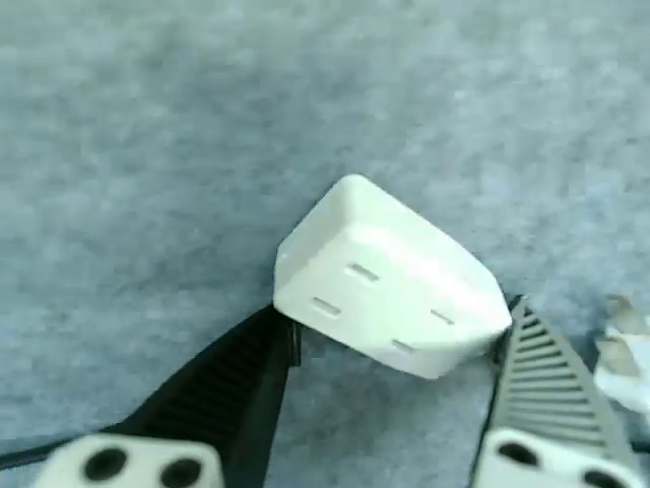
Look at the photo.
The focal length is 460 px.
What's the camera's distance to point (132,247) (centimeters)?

11.4 centimetres

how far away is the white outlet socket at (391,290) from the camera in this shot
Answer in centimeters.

10.4 centimetres

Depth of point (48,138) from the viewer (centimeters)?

9.9 centimetres

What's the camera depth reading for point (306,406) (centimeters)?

14.6 centimetres

